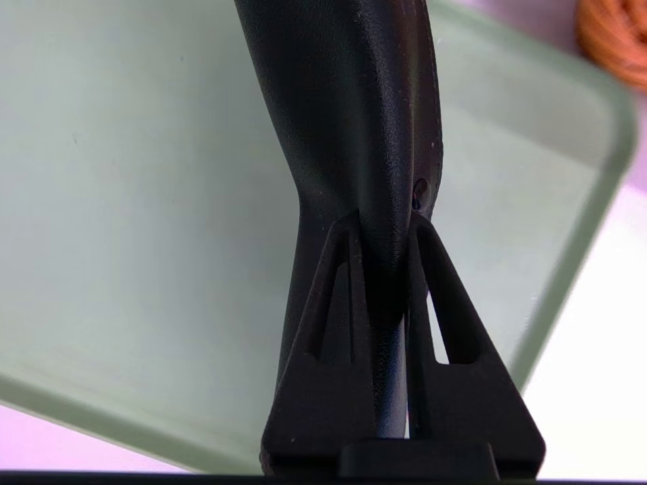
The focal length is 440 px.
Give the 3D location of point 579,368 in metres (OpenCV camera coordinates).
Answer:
(0.142, 0.070, 0.236)

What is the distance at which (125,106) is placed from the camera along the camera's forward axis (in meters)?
0.220

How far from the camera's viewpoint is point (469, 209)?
8.86 inches

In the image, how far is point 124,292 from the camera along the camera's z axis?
23.1cm

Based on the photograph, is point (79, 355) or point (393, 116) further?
point (79, 355)

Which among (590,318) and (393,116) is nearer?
(393,116)

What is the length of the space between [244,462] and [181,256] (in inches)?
4.66

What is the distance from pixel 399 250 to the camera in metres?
0.105

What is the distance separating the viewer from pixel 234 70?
218mm

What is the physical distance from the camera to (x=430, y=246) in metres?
0.105

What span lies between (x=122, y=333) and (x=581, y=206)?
25.1 cm

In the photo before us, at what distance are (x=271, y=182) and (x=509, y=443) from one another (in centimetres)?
18.0

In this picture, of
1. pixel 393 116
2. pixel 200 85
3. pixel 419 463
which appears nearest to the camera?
pixel 419 463

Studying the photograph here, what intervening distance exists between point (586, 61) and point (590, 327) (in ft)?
0.458

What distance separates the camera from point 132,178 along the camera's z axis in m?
0.224

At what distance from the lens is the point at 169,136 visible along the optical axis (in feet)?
0.727

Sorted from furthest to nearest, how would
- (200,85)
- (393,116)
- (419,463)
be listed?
(200,85), (393,116), (419,463)

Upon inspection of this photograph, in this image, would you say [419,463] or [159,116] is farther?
[159,116]

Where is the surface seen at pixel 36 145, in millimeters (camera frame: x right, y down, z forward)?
(-143, -49, 222)

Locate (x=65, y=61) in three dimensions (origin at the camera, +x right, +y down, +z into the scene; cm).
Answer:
(-12.6, -8.9, 21.8)

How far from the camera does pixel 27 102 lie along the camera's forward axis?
22.0 cm

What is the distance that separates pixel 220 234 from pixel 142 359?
0.080 meters

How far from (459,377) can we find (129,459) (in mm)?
234
